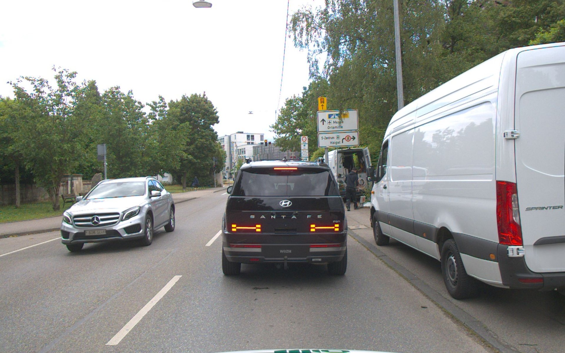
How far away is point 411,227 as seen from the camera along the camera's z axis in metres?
7.35

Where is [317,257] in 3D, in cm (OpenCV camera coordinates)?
(41, 108, 642)

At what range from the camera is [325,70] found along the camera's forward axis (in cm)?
2568

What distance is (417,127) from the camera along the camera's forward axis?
7.28 meters

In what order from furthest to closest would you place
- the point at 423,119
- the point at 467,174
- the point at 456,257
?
the point at 423,119, the point at 456,257, the point at 467,174

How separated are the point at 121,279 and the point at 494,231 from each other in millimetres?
5233

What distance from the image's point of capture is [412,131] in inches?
296

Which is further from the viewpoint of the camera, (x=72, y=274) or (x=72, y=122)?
(x=72, y=122)

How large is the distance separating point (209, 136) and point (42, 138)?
1516 inches

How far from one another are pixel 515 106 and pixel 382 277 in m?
3.46

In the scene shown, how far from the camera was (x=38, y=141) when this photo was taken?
867 inches

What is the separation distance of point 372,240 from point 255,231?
16.6 ft

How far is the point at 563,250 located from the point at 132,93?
31205 mm

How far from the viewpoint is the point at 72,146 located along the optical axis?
22.1 meters

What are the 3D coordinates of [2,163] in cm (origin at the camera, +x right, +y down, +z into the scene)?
(-1539, -55, 2567)

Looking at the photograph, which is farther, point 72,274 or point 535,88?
point 72,274

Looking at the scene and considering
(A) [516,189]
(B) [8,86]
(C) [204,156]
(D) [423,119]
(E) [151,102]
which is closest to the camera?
(A) [516,189]

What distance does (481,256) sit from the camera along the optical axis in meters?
5.02

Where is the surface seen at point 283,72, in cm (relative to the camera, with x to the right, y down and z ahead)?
(-16, -467, 2300)

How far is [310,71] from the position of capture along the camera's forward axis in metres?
24.1

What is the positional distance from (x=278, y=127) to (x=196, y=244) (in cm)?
5246

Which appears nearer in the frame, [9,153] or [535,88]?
[535,88]

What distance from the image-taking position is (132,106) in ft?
109
